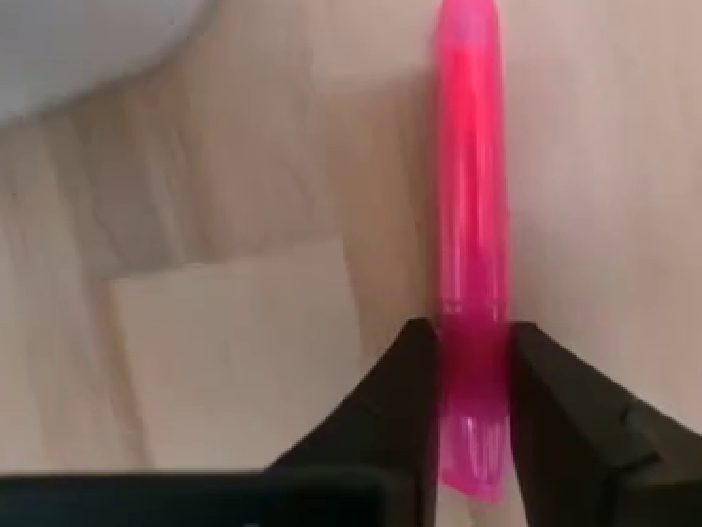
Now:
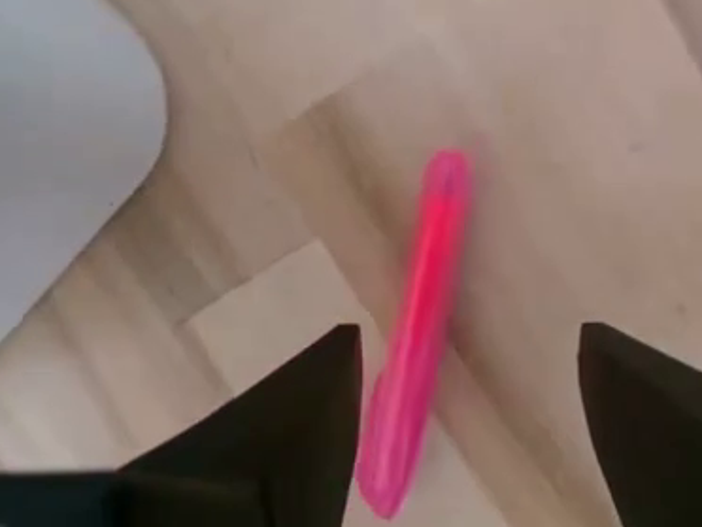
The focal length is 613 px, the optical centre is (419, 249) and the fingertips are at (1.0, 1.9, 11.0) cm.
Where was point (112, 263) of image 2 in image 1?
[31, 159]
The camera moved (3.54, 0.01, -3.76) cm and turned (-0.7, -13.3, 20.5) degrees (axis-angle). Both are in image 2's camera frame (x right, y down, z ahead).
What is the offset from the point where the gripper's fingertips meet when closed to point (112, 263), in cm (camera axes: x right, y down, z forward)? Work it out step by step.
In image 1: (31, 159)
Lens distortion: small
Corrected for the turn = (31, 159) rotated by (0.7, 13.3, -20.5) degrees = (198, 265)
Parallax in x = 198 − 112 = 86 px
Pixels from centre = 198 − 419 = -221 px
Depth = (focal length × move right − pixels from centre × move ahead) / parallax = (613 × 3.54 − (-221) × (-3.76)) / 86 = (2170.02 − 830.96) / 86 = 1339.06 / 86 = 15.6 cm
Right of the camera = (x − centre x) × depth / focal length = (112 − 419) × 15.6 / 613 = -7.8 cm
Down from the camera = (y − centre y) × depth / focal length = (263 − 249) × 15.6 / 613 = 0.4 cm
Offset = (right, down, depth) − fingertips = (-7.8, 0.4, 15.6) − (1.0, 1.9, 11.0) = (-8.8, -1.5, 4.6) cm
Is that point where the fingertips would close? no
